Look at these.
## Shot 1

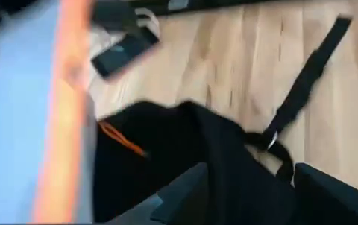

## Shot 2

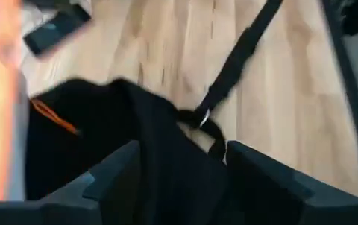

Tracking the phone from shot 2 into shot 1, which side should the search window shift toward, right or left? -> Right.
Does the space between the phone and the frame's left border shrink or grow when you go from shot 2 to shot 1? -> Grow.
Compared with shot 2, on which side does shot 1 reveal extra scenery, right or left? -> Left.
